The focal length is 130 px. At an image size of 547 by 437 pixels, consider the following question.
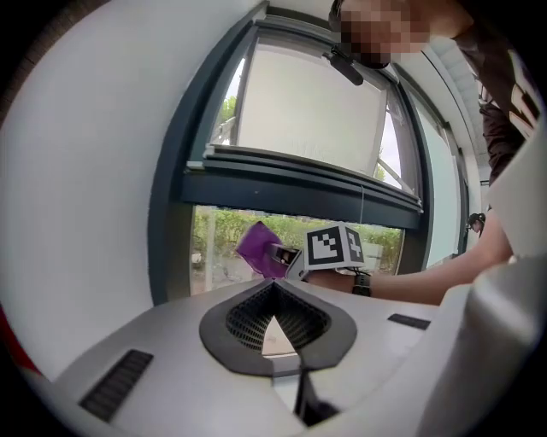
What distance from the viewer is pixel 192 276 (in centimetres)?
31.2

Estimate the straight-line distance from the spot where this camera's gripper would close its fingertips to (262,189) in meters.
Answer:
0.190

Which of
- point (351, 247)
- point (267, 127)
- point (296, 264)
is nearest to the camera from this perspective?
point (351, 247)

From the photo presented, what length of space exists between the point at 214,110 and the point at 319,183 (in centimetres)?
28.5

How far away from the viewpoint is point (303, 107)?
0.483 meters

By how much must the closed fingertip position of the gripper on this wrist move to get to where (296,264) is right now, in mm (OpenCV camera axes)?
(31, 28, 103)

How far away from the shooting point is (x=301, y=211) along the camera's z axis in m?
0.276

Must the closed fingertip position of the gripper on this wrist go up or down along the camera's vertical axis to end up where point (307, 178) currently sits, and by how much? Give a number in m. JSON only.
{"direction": "up", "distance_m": 0.133}

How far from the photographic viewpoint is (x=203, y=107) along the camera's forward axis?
0.213 metres

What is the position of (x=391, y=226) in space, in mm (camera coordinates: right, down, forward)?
(398, 32, 344)

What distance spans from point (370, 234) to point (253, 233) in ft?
1.481

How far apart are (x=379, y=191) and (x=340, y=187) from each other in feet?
0.473

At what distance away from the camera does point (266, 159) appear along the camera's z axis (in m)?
0.245

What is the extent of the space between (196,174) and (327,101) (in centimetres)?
68.1

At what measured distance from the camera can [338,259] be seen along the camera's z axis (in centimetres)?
15.5

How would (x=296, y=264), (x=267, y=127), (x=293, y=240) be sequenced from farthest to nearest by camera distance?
1. (x=267, y=127)
2. (x=293, y=240)
3. (x=296, y=264)

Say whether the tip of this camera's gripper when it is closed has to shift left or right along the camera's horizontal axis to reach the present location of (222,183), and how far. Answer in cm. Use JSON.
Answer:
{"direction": "left", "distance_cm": 11.1}

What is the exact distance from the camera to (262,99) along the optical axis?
0.452 m

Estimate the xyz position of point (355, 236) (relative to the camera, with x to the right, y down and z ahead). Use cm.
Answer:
(12.8, 3.1, 18.1)

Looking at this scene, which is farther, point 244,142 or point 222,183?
point 244,142

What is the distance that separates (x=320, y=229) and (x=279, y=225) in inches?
7.55

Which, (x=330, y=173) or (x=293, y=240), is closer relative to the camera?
(x=330, y=173)

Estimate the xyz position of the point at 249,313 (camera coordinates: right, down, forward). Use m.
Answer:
(-0.016, 0.065, 0.074)

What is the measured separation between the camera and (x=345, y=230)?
16.7cm

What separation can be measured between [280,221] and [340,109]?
652 millimetres

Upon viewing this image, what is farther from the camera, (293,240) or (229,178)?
(293,240)

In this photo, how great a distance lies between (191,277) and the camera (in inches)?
12.15
